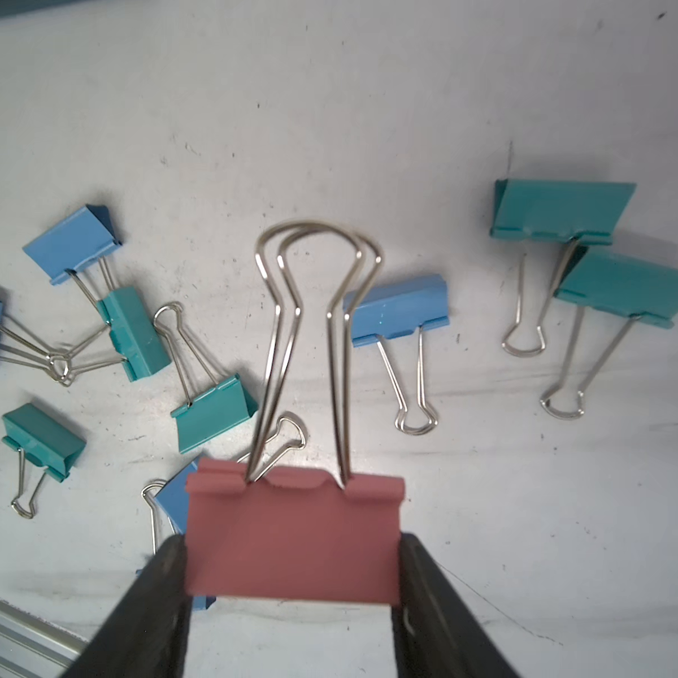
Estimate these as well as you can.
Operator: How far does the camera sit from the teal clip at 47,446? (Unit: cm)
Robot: The camera is 24.3 centimetres from the teal clip at 47,446.
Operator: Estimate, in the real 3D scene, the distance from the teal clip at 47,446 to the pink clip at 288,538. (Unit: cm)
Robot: 22.5 centimetres
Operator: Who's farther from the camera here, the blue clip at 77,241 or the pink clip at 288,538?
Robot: The blue clip lies farther out.
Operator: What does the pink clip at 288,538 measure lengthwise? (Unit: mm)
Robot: That's around 46 millimetres.
